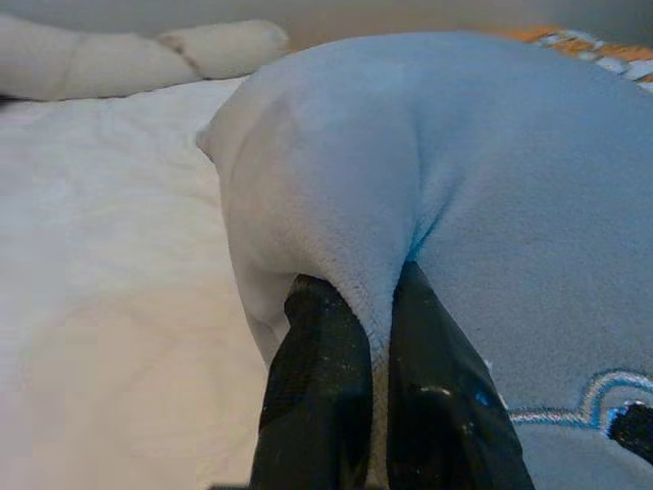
1. Can you tell if the spot at pixel (569, 125) is more than 5.7 centimetres away from the camera?
1. No
2. Yes
2
2. between the spot at pixel (580, 53) and the spot at pixel (463, 300) which is further from camera
1. the spot at pixel (580, 53)
2. the spot at pixel (463, 300)
1
3. Camera-to-spot at pixel (127, 88) range?
1. 141.5 centimetres
2. 92.3 centimetres
3. 39.2 centimetres
4. 60.2 centimetres
2
4. Tell me how far into the scene the spot at pixel (111, 48) sits, measured from the camera.
1. 42.8 centimetres
2. 92.3 centimetres
2
5. is the spot at pixel (54, 170) behind the spot at pixel (420, 308) depth-wise
1. Yes
2. No
1
6. If you stretched a string from the spot at pixel (569, 125) straight to the spot at pixel (420, 308), how long would it be?
1. 17.8 centimetres
2. 9.1 centimetres
2
